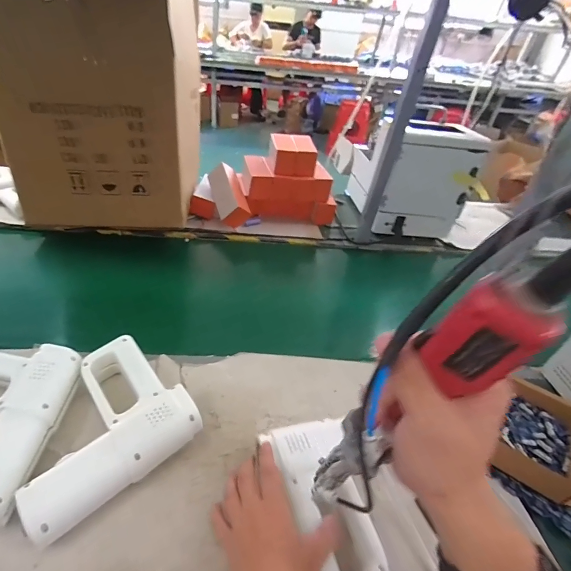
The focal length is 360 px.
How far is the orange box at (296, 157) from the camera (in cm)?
103.6
